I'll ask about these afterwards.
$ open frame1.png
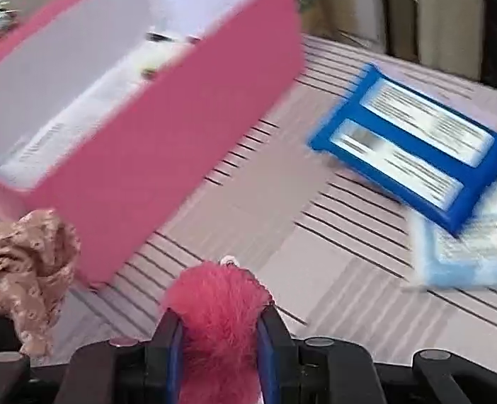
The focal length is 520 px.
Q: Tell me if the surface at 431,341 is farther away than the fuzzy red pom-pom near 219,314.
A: Yes
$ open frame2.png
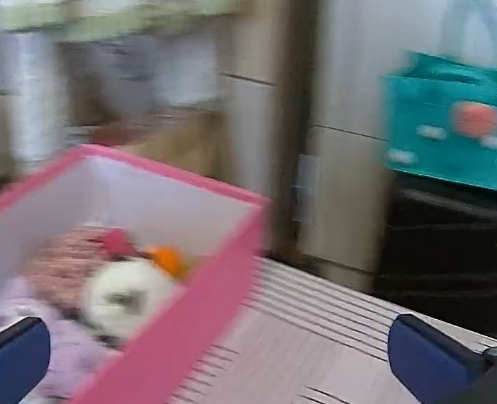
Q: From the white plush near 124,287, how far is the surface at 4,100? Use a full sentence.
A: The Euclidean distance from the white plush near 124,287 to the surface at 4,100 measures 1.386 meters.
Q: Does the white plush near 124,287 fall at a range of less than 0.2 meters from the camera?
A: No
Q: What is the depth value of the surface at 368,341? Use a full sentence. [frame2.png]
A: From the lens, the surface at 368,341 is about 0.462 meters away.
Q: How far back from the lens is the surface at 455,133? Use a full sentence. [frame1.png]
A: Relative to the camera, the surface at 455,133 sits at a depth of 0.335 meters.
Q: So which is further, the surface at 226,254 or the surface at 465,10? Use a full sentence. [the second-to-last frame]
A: Between the surface at 226,254 and the surface at 465,10, the more distant from the lens is the surface at 465,10.
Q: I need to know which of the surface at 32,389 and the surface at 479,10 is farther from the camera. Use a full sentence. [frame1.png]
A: Of the surface at 32,389 and the surface at 479,10, the more remote from the camera is the surface at 479,10.
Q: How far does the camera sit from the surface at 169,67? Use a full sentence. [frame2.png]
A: The range from the camera to the surface at 169,67 is 1.331 meters.
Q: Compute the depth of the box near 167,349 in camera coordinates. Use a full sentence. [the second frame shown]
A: The range from the camera to the box near 167,349 is 0.354 meters.
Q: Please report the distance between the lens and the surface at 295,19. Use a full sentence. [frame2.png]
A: The distance between the lens and the surface at 295,19 is 1.304 meters.
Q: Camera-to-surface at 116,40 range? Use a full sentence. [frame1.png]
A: The surface at 116,40 has a depth from the camera of 0.538 meters.
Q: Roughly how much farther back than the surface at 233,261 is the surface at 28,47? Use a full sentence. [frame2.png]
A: Relative to the camera, the surface at 28,47 is deeper than the surface at 233,261 by 0.538 meters.
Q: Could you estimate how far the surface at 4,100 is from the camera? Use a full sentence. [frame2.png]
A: The picture puts the surface at 4,100 at a depth of 1.547 meters.
